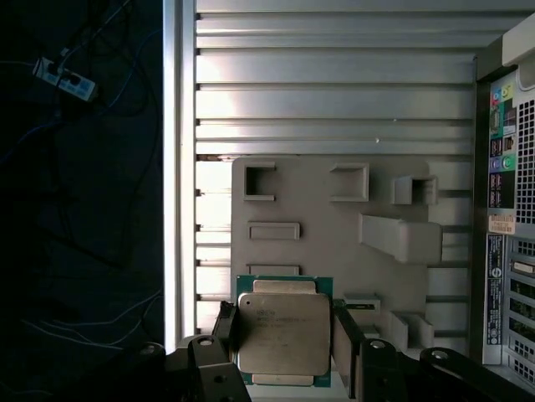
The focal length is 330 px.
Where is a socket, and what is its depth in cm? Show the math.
Pixel: (84, 90)
Edges: (36, 65), (95, 95)
Span in pixels = sqrt((95 - 36)^2 + (95 - 65)^2) = 66 px
Physical span ≈ 24.9 cm
Depth = focal length * physical span / span in pixels = 330 * 24.9 / 66 = 124.5 cm
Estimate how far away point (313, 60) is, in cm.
37.0
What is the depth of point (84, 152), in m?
1.221
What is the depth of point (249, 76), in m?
0.372
